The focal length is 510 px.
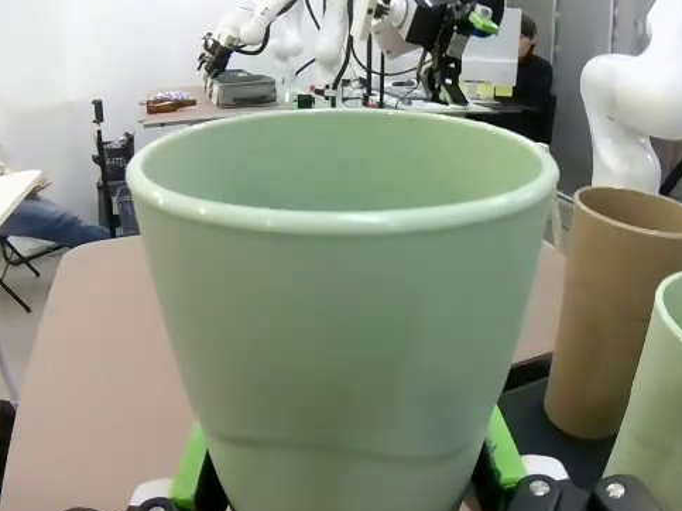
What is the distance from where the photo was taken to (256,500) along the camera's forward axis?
0.307 ft

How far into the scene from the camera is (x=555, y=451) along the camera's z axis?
297 millimetres

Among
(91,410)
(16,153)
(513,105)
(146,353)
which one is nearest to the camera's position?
(91,410)

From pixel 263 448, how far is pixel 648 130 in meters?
0.70

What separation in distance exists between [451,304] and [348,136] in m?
0.07

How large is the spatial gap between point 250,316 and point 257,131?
0.06 metres

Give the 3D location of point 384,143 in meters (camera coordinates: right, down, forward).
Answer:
(0.010, -0.027, 0.121)

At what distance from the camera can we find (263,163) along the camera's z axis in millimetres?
118

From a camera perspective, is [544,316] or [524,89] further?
[524,89]

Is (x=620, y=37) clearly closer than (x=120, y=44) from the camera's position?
No

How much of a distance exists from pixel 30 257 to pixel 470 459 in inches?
120.48

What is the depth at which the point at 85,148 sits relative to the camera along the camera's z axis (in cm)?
265.9

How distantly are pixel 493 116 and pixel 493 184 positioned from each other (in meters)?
2.26

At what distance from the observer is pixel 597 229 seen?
0.25 meters

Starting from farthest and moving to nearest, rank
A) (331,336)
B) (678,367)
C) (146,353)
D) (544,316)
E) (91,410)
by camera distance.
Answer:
(544,316)
(146,353)
(91,410)
(678,367)
(331,336)

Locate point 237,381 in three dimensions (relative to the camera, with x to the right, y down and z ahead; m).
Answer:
(-0.015, 0.019, 0.074)

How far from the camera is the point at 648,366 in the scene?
165 millimetres

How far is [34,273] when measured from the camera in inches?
94.58

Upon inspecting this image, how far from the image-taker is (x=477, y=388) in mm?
80

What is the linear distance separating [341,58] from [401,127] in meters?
1.95

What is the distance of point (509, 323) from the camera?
0.08 m

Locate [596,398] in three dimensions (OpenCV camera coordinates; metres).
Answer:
(0.162, 0.091, 0.289)
